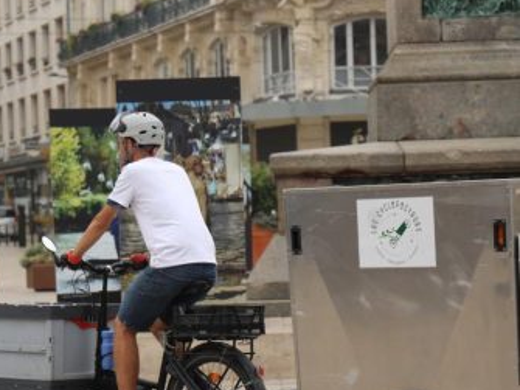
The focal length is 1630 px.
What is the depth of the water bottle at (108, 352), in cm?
844.5
